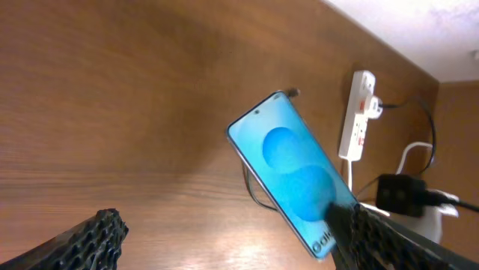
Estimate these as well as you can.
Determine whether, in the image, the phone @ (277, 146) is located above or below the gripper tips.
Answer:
above
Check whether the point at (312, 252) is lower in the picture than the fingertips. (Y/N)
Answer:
Y
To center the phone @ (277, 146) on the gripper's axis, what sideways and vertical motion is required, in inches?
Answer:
1.3 inches to the right / 1.2 inches down
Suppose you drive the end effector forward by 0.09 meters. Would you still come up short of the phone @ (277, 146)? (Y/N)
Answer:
Y
